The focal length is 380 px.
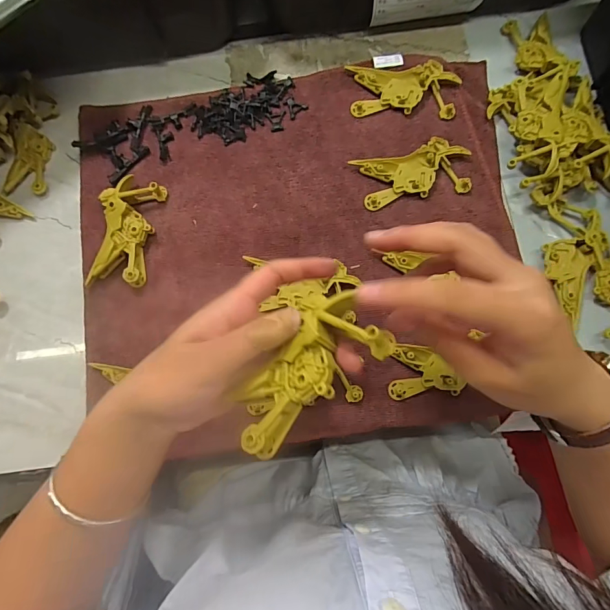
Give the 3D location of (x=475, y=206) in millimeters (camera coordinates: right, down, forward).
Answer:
(155, -89, 350)

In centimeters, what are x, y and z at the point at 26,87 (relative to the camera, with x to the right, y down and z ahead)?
(-27.3, -21.4, 37.8)

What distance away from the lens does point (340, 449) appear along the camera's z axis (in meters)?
0.41

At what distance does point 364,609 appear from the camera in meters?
0.19

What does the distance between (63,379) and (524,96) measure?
0.49 m

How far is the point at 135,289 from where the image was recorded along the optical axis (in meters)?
0.35

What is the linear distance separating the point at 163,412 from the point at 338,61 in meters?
0.37

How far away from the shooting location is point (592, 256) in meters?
0.33

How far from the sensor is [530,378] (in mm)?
183

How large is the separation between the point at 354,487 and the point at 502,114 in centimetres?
37.6

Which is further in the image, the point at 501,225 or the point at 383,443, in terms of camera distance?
the point at 383,443

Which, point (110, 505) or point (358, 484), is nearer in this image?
point (110, 505)

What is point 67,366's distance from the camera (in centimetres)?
34.4

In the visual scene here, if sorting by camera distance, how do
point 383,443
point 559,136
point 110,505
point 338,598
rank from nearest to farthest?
point 338,598, point 110,505, point 559,136, point 383,443

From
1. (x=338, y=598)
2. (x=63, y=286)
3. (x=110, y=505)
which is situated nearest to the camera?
(x=338, y=598)

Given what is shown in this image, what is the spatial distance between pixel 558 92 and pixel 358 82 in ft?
0.58

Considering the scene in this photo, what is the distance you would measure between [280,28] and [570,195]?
331mm

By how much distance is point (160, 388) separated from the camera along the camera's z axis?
201 millimetres

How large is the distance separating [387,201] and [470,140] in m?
0.10

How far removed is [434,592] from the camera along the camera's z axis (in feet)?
0.64

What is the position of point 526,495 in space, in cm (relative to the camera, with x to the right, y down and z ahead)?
(26.0, 22.3, 45.2)

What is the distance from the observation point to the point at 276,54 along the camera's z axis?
39.2cm

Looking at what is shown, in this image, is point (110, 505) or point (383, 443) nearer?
point (110, 505)
